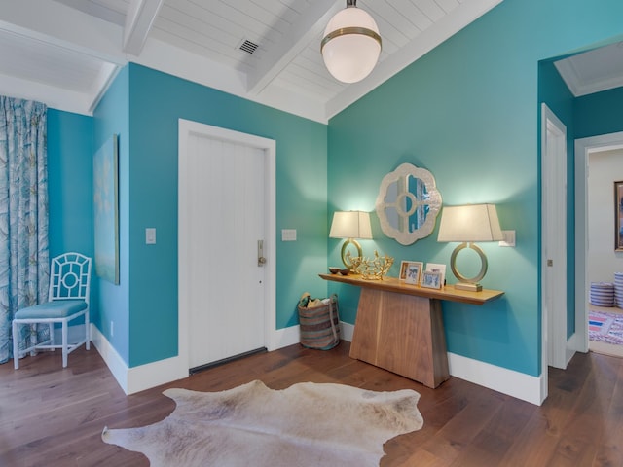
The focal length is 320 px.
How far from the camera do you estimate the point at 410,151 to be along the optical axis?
307cm

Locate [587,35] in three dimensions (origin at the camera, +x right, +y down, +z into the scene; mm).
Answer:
(1839, -1320, 2117)

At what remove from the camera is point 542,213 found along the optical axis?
7.78 feet

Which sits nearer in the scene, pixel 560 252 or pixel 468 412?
pixel 468 412

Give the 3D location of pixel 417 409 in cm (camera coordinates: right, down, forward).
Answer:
(74, 123, 223)

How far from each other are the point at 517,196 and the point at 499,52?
45.0 inches

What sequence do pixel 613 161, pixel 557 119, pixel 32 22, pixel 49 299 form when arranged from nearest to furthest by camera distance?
pixel 32 22 → pixel 557 119 → pixel 49 299 → pixel 613 161

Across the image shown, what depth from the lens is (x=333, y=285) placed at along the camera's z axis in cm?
384

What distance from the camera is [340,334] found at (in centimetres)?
370

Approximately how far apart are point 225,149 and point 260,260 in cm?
116

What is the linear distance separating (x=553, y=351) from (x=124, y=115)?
431 cm

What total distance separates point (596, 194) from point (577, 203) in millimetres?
3122

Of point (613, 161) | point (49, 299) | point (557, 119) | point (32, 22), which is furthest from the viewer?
point (613, 161)

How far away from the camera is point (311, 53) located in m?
2.99

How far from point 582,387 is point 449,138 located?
2297mm

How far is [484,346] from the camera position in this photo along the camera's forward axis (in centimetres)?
257

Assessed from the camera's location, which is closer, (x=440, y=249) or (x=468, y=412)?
(x=468, y=412)

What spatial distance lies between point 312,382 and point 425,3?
125 inches

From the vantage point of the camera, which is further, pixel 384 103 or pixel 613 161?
pixel 613 161

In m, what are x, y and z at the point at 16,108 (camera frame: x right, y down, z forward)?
(-2.88, -1.22, 3.10)

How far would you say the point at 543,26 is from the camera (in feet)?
7.48

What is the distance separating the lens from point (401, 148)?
314 centimetres

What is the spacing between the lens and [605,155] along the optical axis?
5.33m
